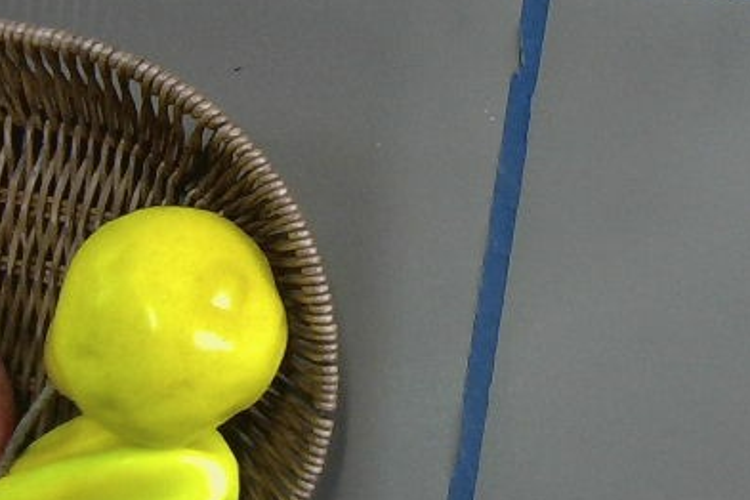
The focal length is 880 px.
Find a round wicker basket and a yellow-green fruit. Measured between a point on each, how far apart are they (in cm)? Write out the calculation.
Round wicker basket: pixel (31, 134), depth ≈ 32.9 cm
Yellow-green fruit: pixel (166, 338), depth ≈ 26.3 cm
Gap in the image plane ≈ 9.7 cm
Depth gap = 32.9 - 26.3 = 6.6 cm
Straight-line distance = sqrt(gap in the image plane^2 + depth gap^2) = sqrt(9.7^2 + 6.6^2) = 11.7 cm
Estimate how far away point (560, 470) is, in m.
0.347
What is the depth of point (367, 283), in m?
0.342
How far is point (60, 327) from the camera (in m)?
0.270
